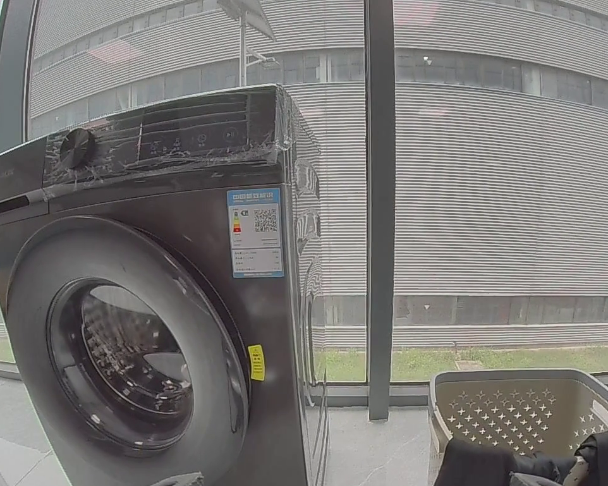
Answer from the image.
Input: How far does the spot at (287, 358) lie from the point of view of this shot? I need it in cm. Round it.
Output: 42
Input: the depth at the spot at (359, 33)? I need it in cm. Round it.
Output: 96
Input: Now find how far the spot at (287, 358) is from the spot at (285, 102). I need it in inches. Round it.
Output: 13
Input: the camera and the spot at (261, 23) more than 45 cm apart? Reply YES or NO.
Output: YES
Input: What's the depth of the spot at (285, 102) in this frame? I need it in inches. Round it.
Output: 16
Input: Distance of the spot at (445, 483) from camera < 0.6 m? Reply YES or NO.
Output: YES
